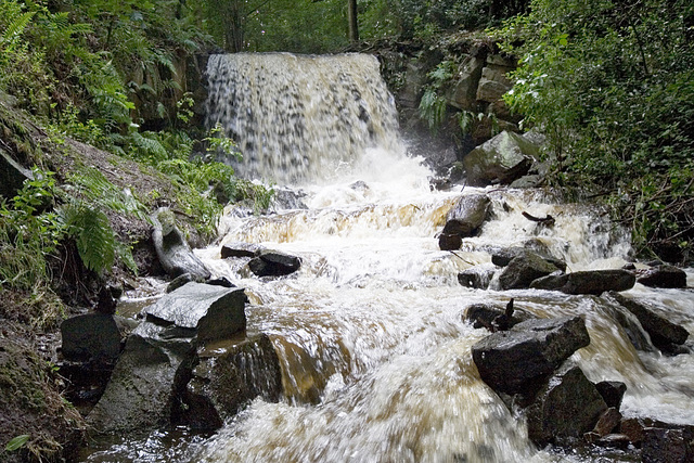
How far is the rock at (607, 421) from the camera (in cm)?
262.1
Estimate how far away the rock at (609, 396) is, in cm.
285.2
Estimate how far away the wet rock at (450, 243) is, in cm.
647.7
